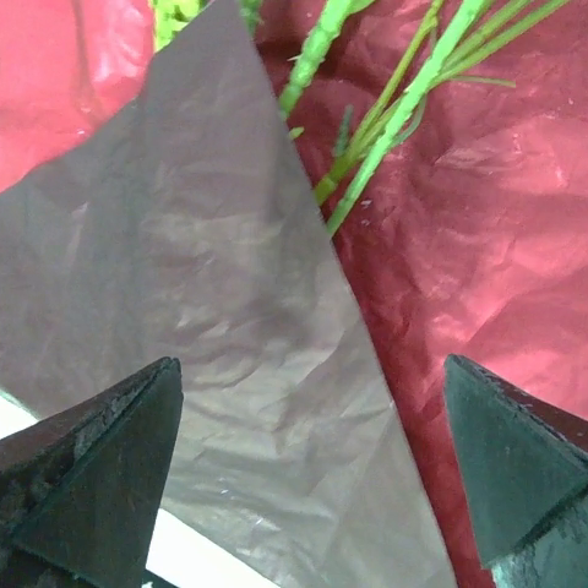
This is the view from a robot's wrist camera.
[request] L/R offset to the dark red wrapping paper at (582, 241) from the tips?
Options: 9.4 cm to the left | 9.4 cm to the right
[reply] 9.4 cm to the right
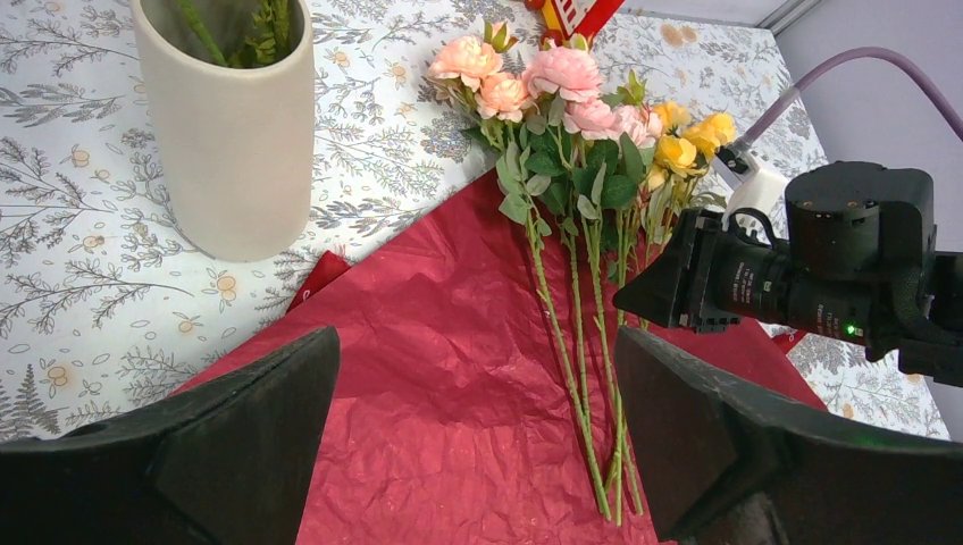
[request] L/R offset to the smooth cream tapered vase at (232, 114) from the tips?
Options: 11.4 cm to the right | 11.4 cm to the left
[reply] 11.4 cm to the left
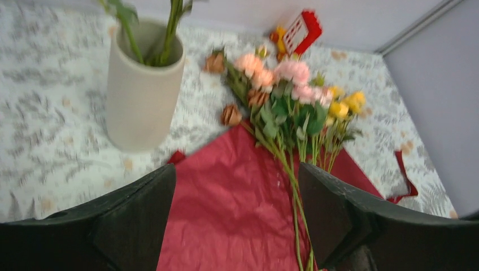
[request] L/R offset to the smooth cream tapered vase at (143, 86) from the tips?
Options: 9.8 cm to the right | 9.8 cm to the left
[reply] 9.8 cm to the left
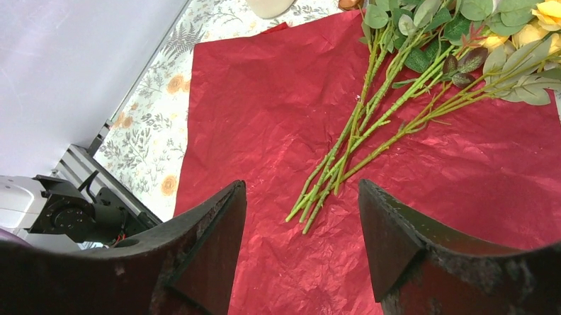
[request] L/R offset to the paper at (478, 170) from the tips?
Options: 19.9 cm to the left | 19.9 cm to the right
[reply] 19.9 cm to the right
